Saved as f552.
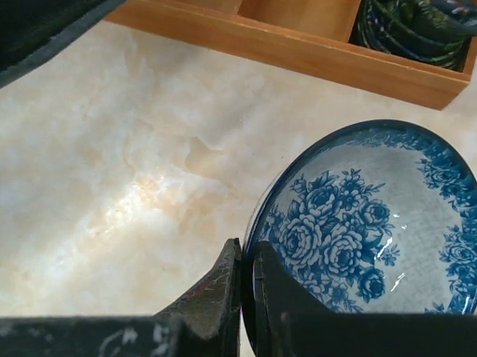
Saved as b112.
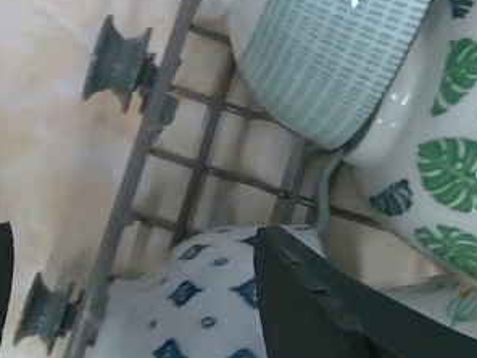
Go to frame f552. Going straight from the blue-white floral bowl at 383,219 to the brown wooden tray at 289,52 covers 16.9 centimetres.
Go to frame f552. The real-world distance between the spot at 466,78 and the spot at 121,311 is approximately 30.4 centimetres.
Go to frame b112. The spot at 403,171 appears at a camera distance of 20.6 centimetres.
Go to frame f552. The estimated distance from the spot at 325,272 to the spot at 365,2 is 20.5 centimetres.
